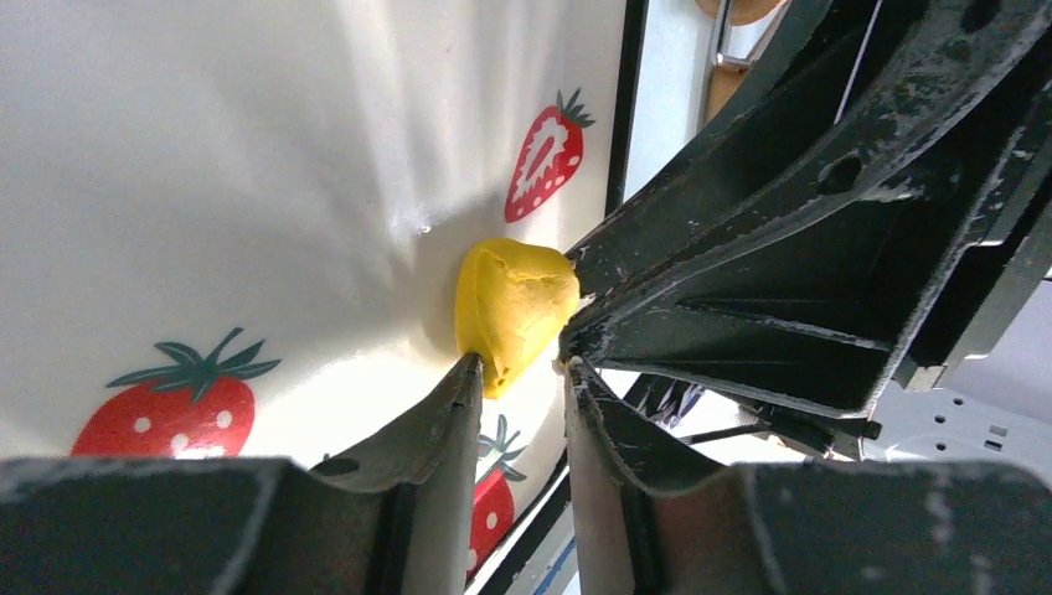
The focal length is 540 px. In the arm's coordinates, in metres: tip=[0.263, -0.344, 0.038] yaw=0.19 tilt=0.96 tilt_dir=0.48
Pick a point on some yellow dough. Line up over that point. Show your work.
Yellow dough: at (511, 304)
Spot straight below the gripper: (517, 363)
Error right in the image ≈ 0.004 m
Error up in the image ≈ 0.016 m
Image right, in the arm's axes = (cos(yaw), sin(yaw)) = (cos(0.19), sin(0.19)) = (0.982, 0.189)
Image up, in the arm's axes = (-sin(yaw), cos(yaw)) = (-0.189, 0.982)
Move = error right × image right + error up × image up = 0.004 × (0.982, 0.189) + 0.016 × (-0.189, 0.982) = (0.001, 0.016) m
New position = tip + move = (0.263, -0.344) + (0.001, 0.016) = (0.264, -0.328) m
Distance to move = √(0.001² + 0.016²) = 0.016 m
Lined up already (within 0.02 m)? 0.016 < 0.02, so yes
